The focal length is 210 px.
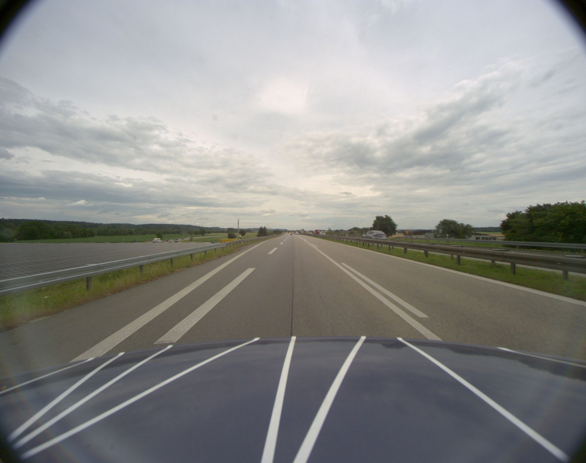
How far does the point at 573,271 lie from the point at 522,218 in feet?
110

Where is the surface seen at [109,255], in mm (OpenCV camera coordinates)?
(-56282, 6724, 62847)

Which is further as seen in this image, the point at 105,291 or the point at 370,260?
the point at 370,260

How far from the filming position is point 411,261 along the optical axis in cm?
1010

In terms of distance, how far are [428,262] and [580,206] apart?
94.0 feet

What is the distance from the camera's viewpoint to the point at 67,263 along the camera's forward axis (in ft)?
164

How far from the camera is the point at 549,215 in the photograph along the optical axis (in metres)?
22.9

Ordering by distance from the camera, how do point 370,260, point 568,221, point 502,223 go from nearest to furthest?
1. point 370,260
2. point 568,221
3. point 502,223

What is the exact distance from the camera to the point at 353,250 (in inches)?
639

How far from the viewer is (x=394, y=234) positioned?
21.5 meters

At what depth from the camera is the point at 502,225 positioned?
31980mm

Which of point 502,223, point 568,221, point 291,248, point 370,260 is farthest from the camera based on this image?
point 502,223

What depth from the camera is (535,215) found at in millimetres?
24811

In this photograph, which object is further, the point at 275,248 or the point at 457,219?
the point at 457,219

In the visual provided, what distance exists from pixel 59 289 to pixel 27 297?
21.6 inches

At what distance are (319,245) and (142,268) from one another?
1678cm

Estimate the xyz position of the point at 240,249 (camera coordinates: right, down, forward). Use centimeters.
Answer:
(-529, 158, 2037)

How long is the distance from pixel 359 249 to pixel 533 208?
26.8 metres

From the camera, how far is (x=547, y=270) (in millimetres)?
5024

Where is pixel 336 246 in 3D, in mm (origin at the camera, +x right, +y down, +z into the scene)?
(4326, 1257, 21016)

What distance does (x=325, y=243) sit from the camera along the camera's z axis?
25.1 m

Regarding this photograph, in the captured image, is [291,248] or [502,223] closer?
[291,248]

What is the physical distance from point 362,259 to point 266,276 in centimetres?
606
